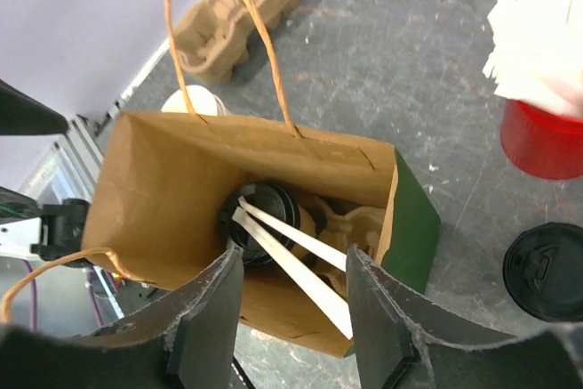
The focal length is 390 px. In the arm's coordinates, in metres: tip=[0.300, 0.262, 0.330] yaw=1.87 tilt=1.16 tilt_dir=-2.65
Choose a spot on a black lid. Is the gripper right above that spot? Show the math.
Black lid: pixel (559, 262)
Where the gripper would land: (409, 287)
Offset right in the image ≈ 0.143 m
Offset up in the image ≈ 0.021 m
Image right, in the arm's axes = (cos(yaw), sin(yaw)) = (cos(1.87), sin(1.87)) = (-0.295, 0.956)
Image up, in the arm's axes = (-sin(yaw), cos(yaw)) = (-0.956, -0.295)
Move = offset right · image right + offset up · image up = 0.143 · (-0.295, 0.956) + 0.021 · (-0.956, -0.295) = (-0.062, 0.131) m
Target = tip + move = (0.300, 0.262) + (-0.062, 0.131) = (0.238, 0.393) m
Length of the move = √((-0.062)² + 0.131²) = 0.145 m
Lined up (within 0.02 m)? 0.145 ≥ 0.02, so no
